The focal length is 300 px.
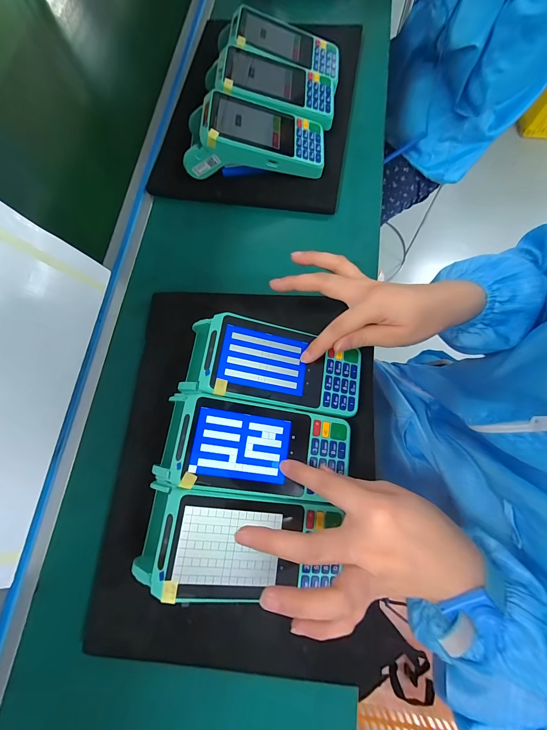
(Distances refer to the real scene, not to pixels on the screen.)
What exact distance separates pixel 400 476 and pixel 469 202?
1662mm

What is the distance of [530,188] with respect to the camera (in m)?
1.394

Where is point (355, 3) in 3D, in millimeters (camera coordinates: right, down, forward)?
(129, -567, 467)

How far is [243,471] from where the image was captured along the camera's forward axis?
0.243 metres

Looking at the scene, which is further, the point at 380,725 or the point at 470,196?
the point at 470,196

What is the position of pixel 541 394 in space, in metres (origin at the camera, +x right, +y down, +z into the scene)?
(0.207, 0.023, 0.231)

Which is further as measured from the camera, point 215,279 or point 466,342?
point 215,279

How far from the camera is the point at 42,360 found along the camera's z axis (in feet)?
1.124

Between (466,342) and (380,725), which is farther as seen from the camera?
(380,725)

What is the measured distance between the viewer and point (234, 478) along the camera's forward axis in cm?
24.0

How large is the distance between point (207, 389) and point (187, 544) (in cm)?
11.6

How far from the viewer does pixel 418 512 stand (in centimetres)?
20.6

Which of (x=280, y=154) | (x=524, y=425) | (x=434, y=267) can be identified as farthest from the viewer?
(x=434, y=267)

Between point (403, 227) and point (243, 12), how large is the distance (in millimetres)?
980

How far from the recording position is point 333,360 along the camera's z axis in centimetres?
28.6

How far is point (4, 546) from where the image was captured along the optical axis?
0.268 metres

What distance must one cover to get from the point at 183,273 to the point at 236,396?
0.201 m

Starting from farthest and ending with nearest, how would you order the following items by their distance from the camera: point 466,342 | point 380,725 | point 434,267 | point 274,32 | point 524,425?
point 434,267 > point 380,725 > point 274,32 > point 466,342 > point 524,425

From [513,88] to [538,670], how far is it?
2.516 feet

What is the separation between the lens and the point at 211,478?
9.28 inches

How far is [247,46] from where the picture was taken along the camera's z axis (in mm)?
371

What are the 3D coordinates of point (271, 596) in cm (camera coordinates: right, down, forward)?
(-0.1, 13.3, 17.1)

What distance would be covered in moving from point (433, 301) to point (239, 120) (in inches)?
12.03
